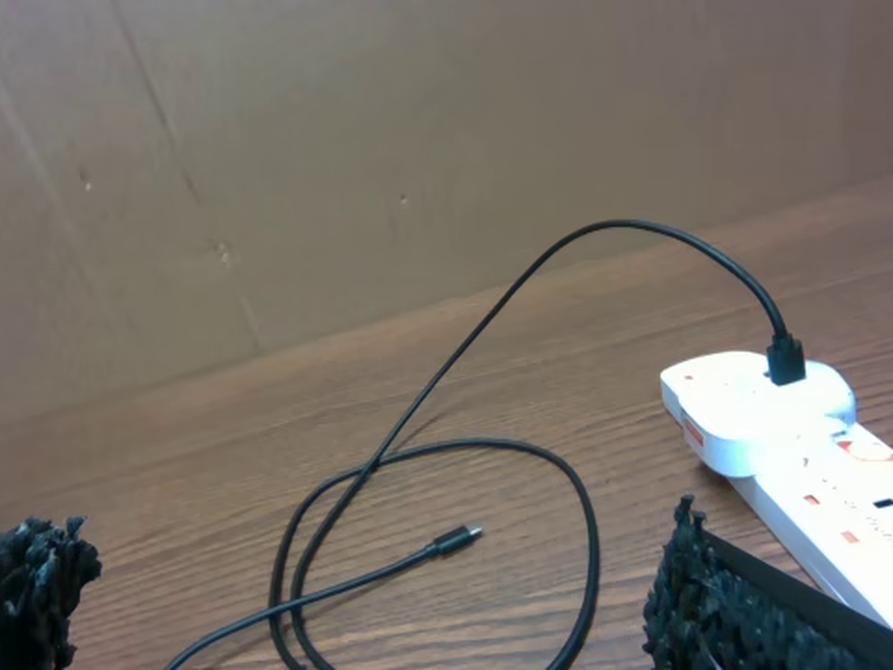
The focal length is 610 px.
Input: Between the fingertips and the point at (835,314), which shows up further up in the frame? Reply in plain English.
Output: In the frame, the point at (835,314) appears further up.
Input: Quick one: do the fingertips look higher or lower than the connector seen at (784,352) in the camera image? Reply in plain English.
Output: The fingertips are lower in the camera image.
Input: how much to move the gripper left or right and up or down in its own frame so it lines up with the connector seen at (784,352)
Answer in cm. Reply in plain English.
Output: Aligning the claw with the connector seen at (784,352) in the end effector's frame takes 18.9 cm to the right and 5.2 cm down.
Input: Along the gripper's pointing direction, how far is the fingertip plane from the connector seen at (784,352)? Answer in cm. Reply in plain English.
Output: The remaining forward travel before the fingers are even with the connector seen at (784,352) is 17.7 cm.
